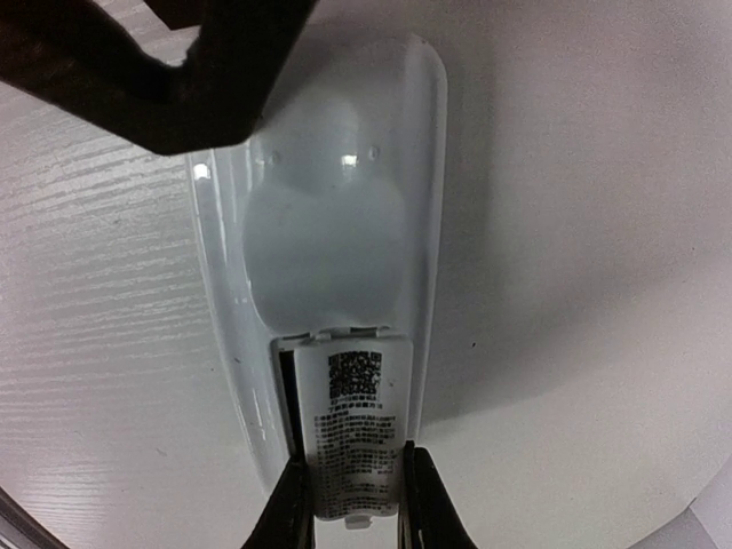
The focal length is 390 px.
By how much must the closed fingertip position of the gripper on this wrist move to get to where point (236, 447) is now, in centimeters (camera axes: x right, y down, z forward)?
(-3.9, 0.5, 2.4)

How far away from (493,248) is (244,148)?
0.067 m

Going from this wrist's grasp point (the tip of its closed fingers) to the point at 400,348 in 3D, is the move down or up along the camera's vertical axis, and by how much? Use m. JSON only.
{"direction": "up", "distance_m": 0.037}

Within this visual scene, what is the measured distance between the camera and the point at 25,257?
7.6 centimetres

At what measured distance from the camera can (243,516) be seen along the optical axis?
139mm

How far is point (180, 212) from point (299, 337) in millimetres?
38

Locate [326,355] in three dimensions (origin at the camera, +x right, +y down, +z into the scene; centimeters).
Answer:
(-0.6, 1.6, 7.6)

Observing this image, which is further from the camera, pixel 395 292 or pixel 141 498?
pixel 141 498

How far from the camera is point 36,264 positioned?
77mm

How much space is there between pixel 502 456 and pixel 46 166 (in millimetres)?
187

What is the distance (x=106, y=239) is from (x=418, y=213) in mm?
71

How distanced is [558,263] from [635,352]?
2.98 inches

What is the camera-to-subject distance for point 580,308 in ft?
0.380

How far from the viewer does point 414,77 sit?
0.071 metres

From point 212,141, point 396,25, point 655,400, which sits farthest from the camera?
point 655,400

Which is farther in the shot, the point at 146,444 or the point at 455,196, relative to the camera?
the point at 146,444

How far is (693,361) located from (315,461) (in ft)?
0.682

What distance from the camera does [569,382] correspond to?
133 millimetres

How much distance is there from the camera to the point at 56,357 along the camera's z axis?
9.0cm

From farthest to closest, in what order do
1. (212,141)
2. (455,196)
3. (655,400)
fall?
(655,400) → (455,196) → (212,141)

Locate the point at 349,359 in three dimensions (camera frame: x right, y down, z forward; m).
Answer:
(-0.002, 0.017, 0.077)

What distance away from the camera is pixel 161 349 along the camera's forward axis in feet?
0.312

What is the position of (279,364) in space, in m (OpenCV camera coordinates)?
(-0.016, 0.019, 0.080)

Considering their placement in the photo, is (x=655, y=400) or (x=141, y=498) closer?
(x=141, y=498)

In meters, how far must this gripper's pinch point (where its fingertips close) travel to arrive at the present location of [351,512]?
0.010

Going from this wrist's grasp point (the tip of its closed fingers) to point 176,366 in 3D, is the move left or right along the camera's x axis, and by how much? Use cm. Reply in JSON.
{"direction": "left", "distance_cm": 4.9}

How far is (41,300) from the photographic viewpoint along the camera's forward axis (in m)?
0.082
